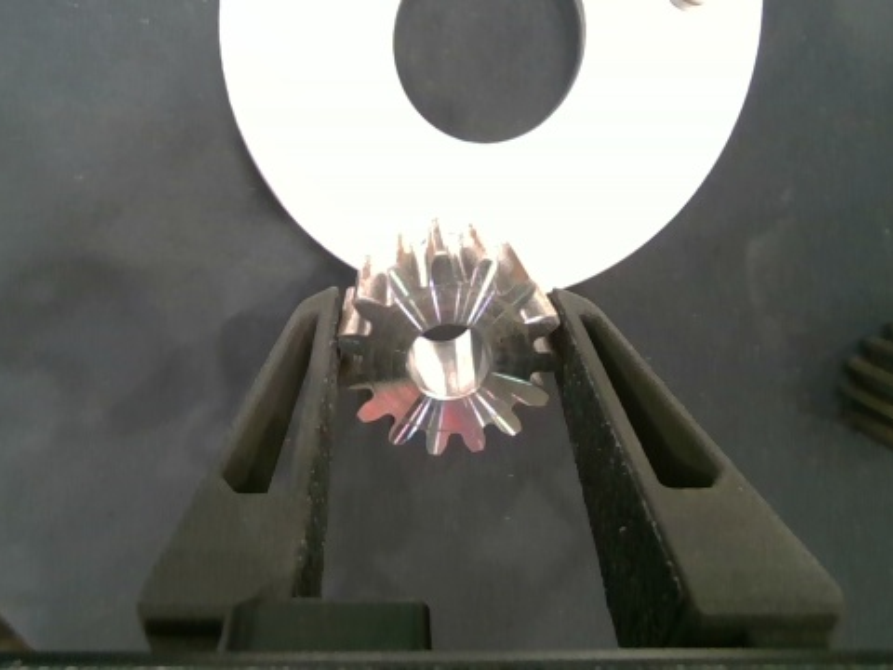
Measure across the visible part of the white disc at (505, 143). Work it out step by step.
True span ≈ 12.7 cm
Edge pixels: (246, 143), (724, 143)
Span in the image = 724 - 246 = 478 px
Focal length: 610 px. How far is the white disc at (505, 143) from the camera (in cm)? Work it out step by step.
Distance = focal length · true span / span in the image = 610 · 12.7 / 478 = 16.2 cm
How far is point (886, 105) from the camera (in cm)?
16.3
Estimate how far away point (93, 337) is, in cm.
18.6
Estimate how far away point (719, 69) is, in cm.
15.4
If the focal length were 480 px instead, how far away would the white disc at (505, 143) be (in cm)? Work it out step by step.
Distance = focal length · true span / span in the image = 480 · 12.7 / 478 = 12.8 cm
